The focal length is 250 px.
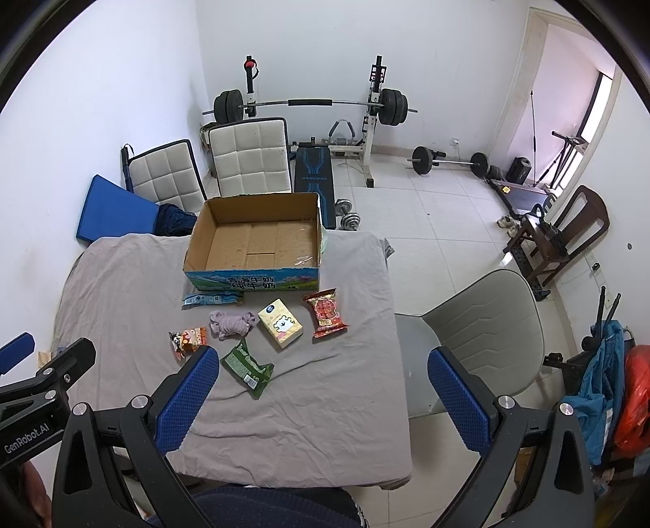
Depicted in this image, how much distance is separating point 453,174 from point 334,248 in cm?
224.3

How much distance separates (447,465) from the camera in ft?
2.869

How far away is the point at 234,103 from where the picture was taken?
144.1cm

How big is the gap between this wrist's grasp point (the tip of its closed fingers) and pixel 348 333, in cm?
45.0

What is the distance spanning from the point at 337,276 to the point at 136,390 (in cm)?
61.1

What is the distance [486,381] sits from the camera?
21.75 inches

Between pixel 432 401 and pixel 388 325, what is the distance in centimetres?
38.1

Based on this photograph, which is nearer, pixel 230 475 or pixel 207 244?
pixel 230 475

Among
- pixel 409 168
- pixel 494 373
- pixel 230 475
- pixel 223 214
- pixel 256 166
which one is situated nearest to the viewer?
pixel 230 475

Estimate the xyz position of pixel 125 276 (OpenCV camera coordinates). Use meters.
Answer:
(-0.632, 0.006, 0.612)

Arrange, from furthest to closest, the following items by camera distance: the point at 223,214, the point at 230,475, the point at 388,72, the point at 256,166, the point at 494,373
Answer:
the point at 388,72, the point at 256,166, the point at 223,214, the point at 494,373, the point at 230,475

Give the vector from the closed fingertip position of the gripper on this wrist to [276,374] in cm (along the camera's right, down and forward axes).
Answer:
(-10.5, 17.8, 37.7)

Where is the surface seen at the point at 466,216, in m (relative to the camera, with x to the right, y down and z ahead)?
(1.221, -0.498, 1.859)

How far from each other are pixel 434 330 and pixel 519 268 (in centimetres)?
137.9

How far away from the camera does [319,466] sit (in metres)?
0.399

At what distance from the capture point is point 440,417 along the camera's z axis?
101.8 cm

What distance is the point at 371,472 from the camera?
1.286 ft

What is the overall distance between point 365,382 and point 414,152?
224.4 cm

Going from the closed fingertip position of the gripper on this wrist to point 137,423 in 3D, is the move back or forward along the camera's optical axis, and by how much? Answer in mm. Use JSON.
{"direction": "back", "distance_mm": 74}

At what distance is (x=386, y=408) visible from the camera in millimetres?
472

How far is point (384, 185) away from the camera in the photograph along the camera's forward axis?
1.999 m

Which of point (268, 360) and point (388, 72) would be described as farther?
point (388, 72)

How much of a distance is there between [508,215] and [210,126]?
9.406ft

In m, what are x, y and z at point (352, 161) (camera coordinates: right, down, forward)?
(0.268, -1.071, 2.188)

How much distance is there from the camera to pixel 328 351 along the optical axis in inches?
21.29

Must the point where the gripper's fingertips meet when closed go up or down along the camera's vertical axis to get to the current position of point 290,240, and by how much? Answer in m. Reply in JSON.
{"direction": "up", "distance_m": 0.134}

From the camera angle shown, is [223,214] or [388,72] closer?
[223,214]
